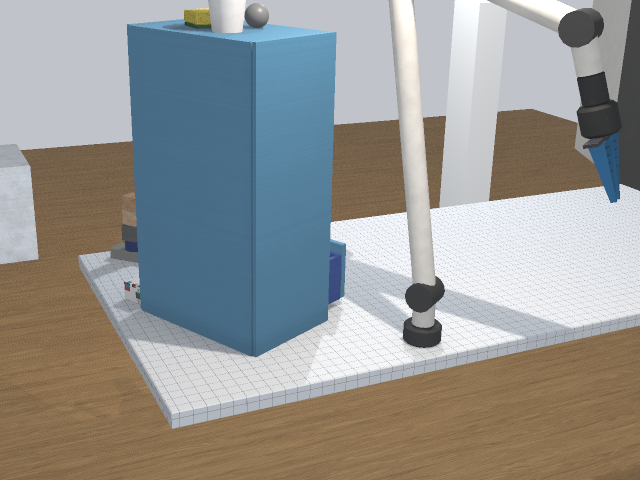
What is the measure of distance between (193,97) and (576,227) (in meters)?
1.188

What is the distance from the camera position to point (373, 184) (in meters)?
5.399

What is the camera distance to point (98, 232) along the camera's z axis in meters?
4.468

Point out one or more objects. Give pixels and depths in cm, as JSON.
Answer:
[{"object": "ball", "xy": [256, 15], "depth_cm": 151.0}]

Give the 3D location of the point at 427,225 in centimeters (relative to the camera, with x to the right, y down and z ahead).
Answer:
(18.9, -2.5, 154.8)

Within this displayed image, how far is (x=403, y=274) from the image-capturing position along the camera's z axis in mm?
1930

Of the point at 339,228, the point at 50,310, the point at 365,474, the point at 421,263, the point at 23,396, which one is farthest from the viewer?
the point at 50,310

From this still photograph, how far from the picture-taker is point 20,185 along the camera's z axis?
3951 millimetres

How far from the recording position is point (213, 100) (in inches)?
57.06

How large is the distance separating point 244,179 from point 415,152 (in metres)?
0.298

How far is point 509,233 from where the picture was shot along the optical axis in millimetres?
2202

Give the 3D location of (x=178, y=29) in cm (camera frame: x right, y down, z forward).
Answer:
(-24.0, -35.7, 149.5)

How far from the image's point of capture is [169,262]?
1.630 metres

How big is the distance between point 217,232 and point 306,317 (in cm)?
24.8

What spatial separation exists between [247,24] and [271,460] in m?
1.480

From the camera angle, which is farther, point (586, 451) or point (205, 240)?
point (586, 451)

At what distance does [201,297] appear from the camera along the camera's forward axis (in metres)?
1.598

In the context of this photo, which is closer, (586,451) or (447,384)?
(586,451)
